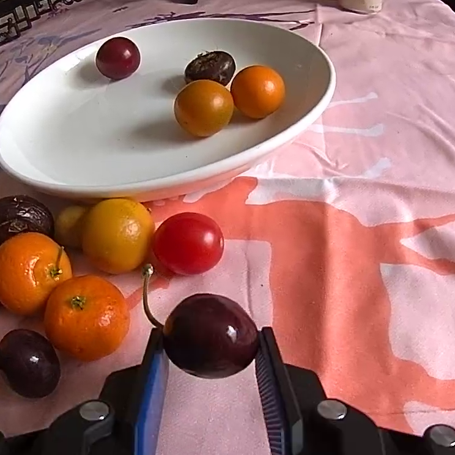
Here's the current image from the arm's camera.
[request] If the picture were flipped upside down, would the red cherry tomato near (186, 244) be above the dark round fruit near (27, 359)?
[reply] no
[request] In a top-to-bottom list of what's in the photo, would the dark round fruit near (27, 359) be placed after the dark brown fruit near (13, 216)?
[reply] yes
